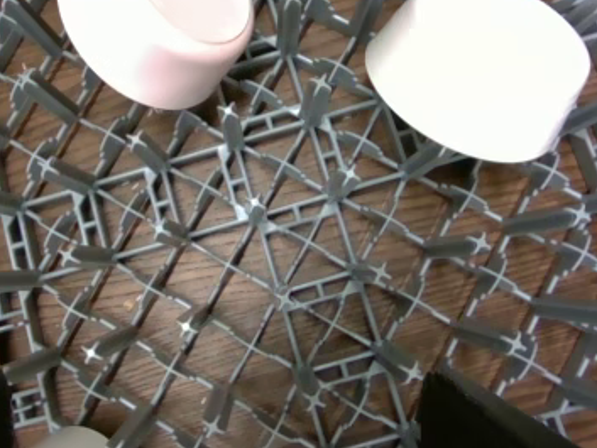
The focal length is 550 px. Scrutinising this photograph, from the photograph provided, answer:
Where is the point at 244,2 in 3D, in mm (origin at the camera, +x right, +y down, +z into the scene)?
(-32, -130, 315)

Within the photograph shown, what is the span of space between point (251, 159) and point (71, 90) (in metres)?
0.141

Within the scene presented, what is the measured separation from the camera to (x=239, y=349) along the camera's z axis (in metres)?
0.371

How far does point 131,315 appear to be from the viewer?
368 mm

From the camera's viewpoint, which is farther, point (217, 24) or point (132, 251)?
point (132, 251)

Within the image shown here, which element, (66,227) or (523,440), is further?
(66,227)

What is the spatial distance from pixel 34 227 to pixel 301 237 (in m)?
0.186

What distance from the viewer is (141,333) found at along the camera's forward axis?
0.369m

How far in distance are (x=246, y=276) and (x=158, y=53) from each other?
162 mm

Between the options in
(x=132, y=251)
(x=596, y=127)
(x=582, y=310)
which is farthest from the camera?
(x=596, y=127)

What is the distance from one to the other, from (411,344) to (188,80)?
222 millimetres

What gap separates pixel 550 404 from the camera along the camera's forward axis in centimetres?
37.8

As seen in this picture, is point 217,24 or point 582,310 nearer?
point 217,24

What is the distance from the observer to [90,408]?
0.356 meters

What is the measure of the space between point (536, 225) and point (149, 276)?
242mm

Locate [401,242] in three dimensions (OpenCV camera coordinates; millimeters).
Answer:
(67, 12, 383)

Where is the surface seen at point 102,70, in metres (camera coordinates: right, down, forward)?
(-0.107, -0.084, 0.284)

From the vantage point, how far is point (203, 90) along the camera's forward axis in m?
0.319

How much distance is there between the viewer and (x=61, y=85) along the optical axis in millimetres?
377

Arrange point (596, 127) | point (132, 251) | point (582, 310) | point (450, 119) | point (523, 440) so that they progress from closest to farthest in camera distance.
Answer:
point (523, 440) < point (450, 119) < point (582, 310) < point (132, 251) < point (596, 127)

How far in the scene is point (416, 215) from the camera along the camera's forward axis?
38.6 cm

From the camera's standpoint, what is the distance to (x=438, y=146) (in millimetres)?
305

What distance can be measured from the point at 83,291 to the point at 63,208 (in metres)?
0.060
